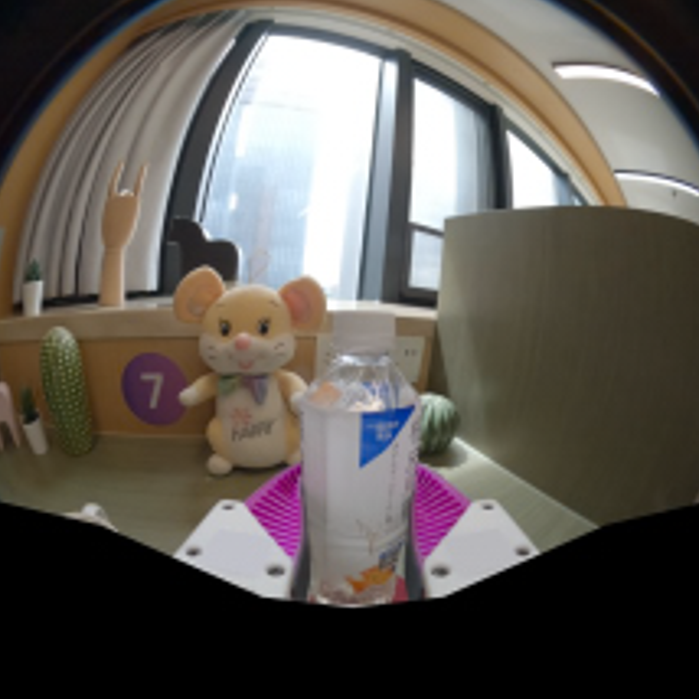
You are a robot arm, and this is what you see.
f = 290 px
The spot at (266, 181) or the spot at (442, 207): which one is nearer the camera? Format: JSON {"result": "spot at (266, 181)"}
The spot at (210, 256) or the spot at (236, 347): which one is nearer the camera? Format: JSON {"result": "spot at (236, 347)"}
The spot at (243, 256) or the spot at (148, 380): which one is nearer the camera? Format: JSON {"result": "spot at (148, 380)"}
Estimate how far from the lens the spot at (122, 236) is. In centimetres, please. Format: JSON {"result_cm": 34.9}
